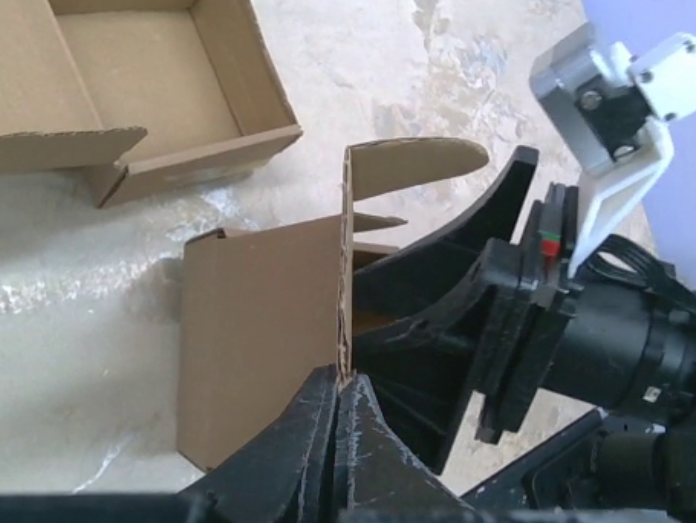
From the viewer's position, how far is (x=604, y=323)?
21.4 cm

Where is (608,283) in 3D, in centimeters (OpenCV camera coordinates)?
(9.9, 0.8, 22.1)

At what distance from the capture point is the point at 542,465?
46.8 cm

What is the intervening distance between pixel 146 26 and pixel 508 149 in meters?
0.329

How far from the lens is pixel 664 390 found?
211mm

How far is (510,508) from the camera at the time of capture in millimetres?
442

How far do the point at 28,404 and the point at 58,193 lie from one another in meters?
0.105

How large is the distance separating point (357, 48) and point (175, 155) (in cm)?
22.6

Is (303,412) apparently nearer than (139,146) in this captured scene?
Yes

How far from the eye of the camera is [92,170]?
0.300 m

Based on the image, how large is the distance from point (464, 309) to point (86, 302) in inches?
7.92

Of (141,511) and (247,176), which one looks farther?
(247,176)

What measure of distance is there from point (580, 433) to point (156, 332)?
0.378 metres

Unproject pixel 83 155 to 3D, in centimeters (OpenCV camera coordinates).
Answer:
(-10.1, -4.0, 23.3)

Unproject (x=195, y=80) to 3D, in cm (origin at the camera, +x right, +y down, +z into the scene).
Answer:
(-9.2, -10.9, 36.9)

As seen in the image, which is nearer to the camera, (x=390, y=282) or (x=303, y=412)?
(x=303, y=412)

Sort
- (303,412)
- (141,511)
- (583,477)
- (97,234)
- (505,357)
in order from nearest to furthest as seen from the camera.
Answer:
(141,511), (303,412), (505,357), (97,234), (583,477)

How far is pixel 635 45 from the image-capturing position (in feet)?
2.293

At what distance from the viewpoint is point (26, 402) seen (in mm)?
278

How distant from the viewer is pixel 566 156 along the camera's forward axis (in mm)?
607

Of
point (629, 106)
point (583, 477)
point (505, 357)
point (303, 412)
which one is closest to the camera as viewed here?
point (303, 412)

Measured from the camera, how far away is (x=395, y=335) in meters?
0.223
